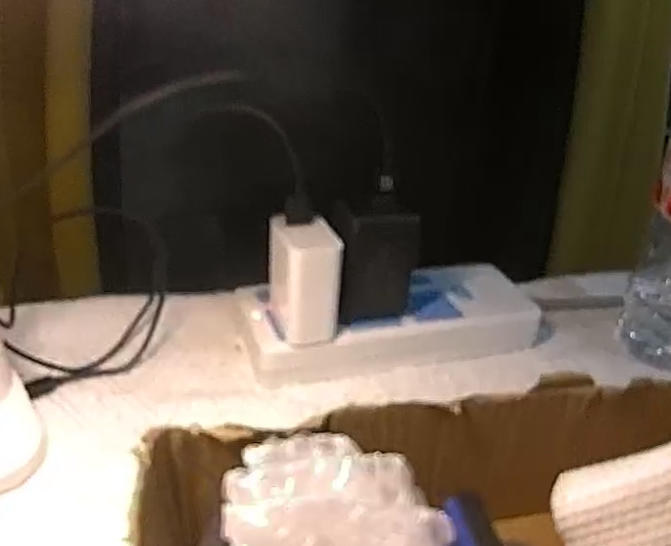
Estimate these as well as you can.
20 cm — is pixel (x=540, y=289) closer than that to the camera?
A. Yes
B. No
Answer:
B.
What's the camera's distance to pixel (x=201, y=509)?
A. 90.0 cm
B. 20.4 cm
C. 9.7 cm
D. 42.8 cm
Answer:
B.
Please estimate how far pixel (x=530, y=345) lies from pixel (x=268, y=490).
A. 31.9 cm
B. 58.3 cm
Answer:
A.
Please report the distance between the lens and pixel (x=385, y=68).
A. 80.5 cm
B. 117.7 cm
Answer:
A.
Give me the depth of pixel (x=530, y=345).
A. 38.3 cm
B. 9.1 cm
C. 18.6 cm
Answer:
A.
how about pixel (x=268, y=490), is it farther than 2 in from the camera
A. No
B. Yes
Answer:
B.
